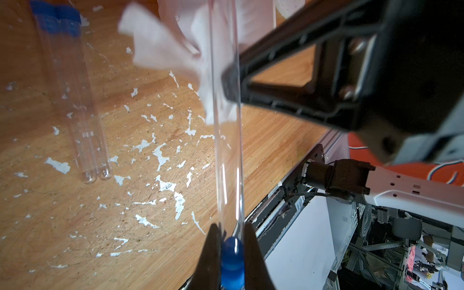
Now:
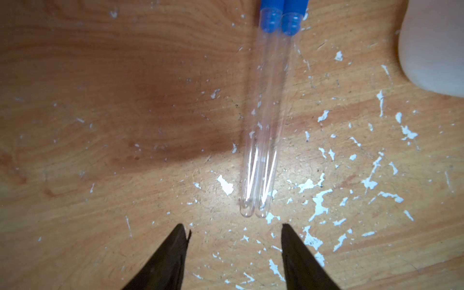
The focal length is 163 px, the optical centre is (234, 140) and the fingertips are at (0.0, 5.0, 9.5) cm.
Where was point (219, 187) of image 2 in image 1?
[51, 169]
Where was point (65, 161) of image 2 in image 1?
out of view
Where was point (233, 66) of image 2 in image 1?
[24, 61]
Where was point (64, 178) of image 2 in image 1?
out of view
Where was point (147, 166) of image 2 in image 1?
out of view
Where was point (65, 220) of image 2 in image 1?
out of view
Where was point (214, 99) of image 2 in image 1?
[12, 91]
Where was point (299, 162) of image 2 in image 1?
[129, 129]
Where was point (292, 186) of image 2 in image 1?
[130, 149]
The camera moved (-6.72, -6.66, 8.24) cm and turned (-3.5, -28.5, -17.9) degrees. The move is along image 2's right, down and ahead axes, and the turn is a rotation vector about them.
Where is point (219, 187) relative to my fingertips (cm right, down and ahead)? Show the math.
In image 1: (51, 169)
Lens distortion: small
With the camera's turn undone = (51, 169) rotated by (3.5, 28.5, 17.9) degrees = (176, 122)
Shift in y = 122 − 187 = -65 px
Pixels from centre = 122 − 140 = -18 px
Depth = (focal length × move down − pixels from centre × move ahead) / shift = (163 × (-6.66) − (-18) × 8.24) / (-65) = (-1085.58 − (-148.32)) / (-65) = -937.26 / (-65) = 14.4 cm
Right of the camera ≈ -1.4 cm
Down from the camera ≈ 3.9 cm
Offset = (right, down, depth) − fingertips = (-1.4, 3.9, 14.4) − (0.0, 5.0, 9.5) = (-1.4, -1.1, 4.9) cm
If I closed now, would that point be between the fingertips? no
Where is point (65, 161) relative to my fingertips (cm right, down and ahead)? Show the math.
In image 1: out of view, so can't triangulate
Depth ≈ 12.7 cm
Right of the camera ≈ -13.3 cm
Down from the camera ≈ 1.5 cm
Offset = (right, down, depth) − fingertips = (-13.3, 1.5, 12.7) − (0.0, 5.0, 9.5) = (-13.3, -3.5, 3.2) cm
If I closed now, would that point be between the fingertips? no
